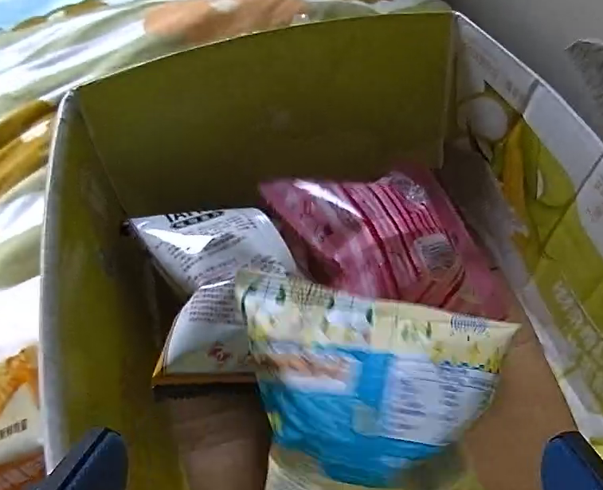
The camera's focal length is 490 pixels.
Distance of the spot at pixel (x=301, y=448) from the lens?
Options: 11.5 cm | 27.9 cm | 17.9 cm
17.9 cm
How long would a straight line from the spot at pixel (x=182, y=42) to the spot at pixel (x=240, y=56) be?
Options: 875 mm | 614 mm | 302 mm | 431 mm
614 mm
